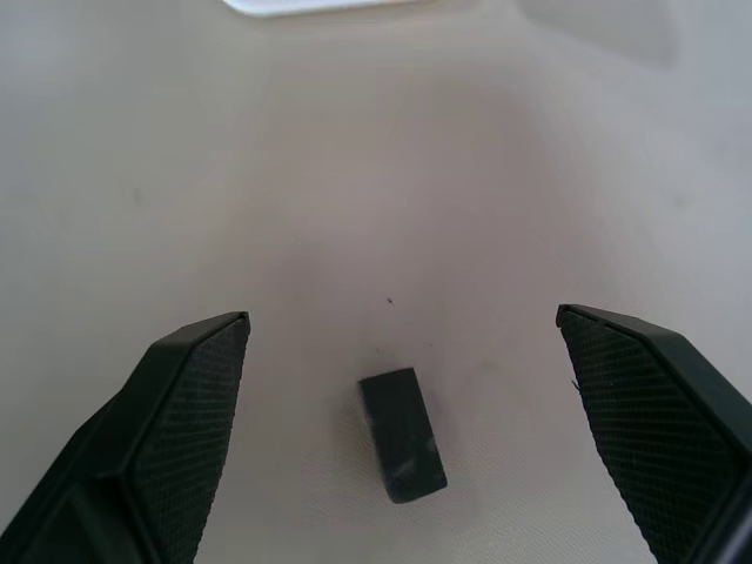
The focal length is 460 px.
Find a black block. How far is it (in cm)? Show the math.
Location: (402, 435)
Edge pixels: (383, 373), (420, 497)
Span in the image = √((420 - 383)² + (497 - 373)²) = 129 px
Real span ≈ 3.0 cm
Distance from the camera = focal length · real span / span in the image = 460 · 3.0 / 129 = 10.7 cm
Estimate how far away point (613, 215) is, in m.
0.15
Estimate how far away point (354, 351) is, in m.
0.12
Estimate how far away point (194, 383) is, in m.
0.07
